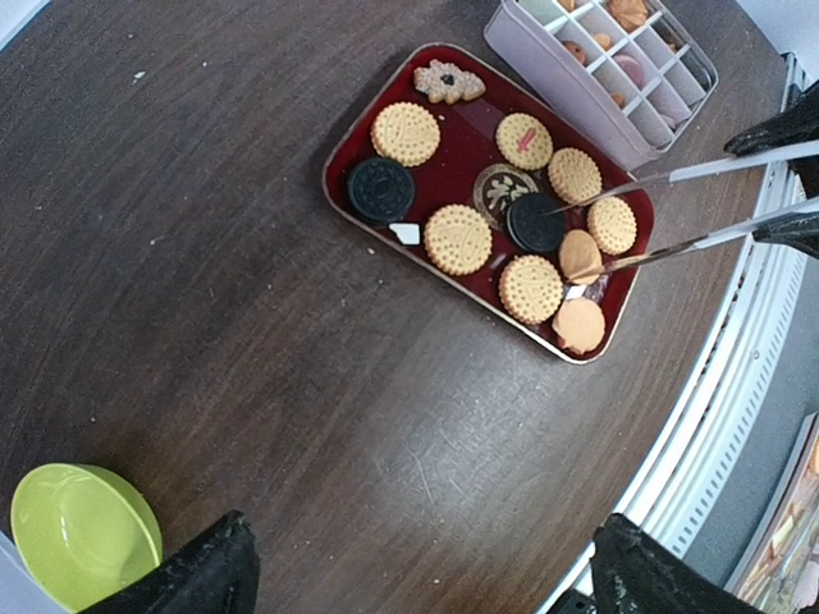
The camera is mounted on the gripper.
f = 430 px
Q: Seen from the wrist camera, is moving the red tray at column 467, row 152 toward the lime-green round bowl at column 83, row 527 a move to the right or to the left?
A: left
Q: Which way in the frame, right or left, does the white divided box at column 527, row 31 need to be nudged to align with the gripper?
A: left
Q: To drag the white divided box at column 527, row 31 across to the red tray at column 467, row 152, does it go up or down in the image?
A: down
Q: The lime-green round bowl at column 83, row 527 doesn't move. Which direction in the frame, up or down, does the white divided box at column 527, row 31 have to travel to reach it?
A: down
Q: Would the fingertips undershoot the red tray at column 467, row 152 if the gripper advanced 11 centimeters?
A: Yes
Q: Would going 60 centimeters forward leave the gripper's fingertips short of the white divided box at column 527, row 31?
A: No
